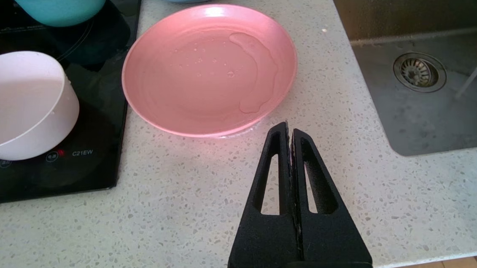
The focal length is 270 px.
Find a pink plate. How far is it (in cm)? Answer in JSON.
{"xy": [210, 68], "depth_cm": 35.8}
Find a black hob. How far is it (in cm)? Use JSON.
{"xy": [75, 169], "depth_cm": 28.8}
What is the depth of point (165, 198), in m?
0.276
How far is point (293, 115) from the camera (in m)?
0.314
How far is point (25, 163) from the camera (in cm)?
29.3
